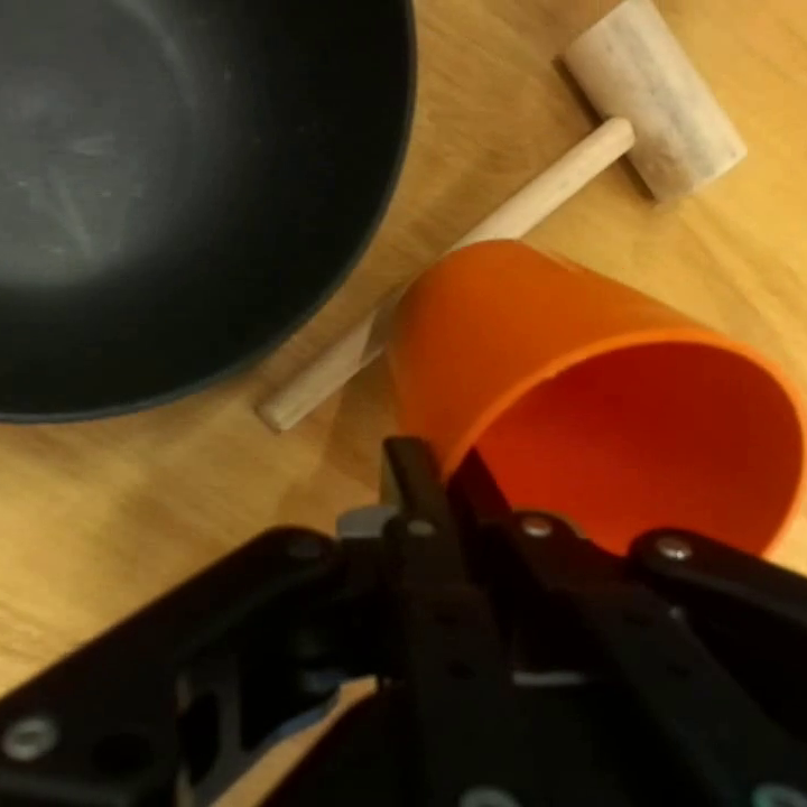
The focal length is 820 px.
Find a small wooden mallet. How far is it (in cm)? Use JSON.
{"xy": [657, 100], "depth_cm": 26.0}
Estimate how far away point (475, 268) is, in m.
0.218
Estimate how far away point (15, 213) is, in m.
0.229
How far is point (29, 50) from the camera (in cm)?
23.2
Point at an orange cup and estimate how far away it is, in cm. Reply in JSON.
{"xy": [518, 304], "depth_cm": 18.5}
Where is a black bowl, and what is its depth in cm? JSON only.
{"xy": [35, 135], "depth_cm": 23.1}
